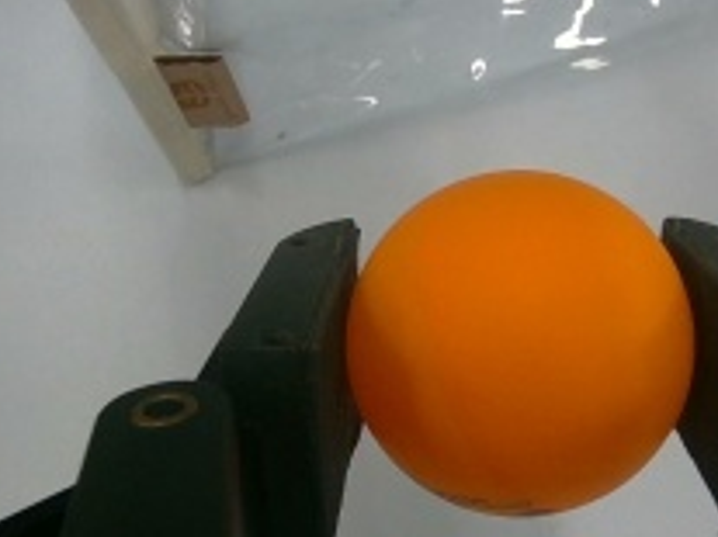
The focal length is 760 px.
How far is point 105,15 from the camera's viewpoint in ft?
0.60

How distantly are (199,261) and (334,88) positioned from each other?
7.2cm

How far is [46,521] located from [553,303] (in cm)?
5.5

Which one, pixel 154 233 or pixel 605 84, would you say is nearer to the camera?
pixel 605 84

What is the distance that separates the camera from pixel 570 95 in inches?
9.20

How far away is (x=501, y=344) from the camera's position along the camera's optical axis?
0.08 m

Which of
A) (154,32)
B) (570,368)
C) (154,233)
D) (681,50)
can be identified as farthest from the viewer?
(154,233)

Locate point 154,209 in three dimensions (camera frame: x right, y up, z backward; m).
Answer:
(-0.066, 0.019, -0.259)

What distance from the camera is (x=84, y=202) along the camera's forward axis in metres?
0.27

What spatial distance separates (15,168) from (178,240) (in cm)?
6.7

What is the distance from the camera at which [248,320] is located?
0.276ft

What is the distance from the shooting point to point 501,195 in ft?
0.30

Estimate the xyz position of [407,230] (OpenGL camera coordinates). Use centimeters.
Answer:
(0.6, 0.5, -9.3)

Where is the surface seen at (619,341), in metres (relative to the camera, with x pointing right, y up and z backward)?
(0.029, -0.008, -0.081)

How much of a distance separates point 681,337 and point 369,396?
38 millimetres

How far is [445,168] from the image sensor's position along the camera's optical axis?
9.39 inches

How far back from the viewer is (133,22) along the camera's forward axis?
0.633ft

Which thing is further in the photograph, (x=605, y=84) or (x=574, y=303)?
(x=605, y=84)

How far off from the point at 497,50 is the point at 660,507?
0.15 meters

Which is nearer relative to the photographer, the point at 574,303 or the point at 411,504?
the point at 574,303

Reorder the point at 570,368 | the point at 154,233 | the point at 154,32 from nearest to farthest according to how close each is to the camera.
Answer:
the point at 570,368 < the point at 154,32 < the point at 154,233

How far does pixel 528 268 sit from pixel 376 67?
181 millimetres

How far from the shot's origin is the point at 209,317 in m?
0.25
